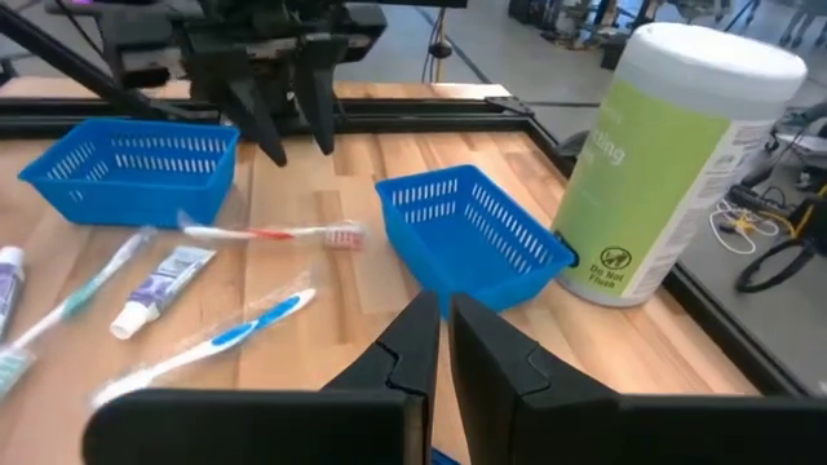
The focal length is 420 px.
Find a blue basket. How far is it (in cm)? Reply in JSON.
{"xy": [127, 172], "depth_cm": 44.5}
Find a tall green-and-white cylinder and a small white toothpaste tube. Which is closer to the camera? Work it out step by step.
Tall green-and-white cylinder: at (704, 84), depth ~ 25.1 cm
Small white toothpaste tube: at (157, 292), depth ~ 31.5 cm
Comparison: 25.1 < 31.5
Answer: tall green-and-white cylinder
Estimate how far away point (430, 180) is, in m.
0.411
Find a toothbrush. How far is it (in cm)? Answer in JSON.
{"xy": [237, 335], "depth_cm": 30.4}
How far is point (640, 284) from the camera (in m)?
0.354
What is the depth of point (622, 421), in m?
0.035
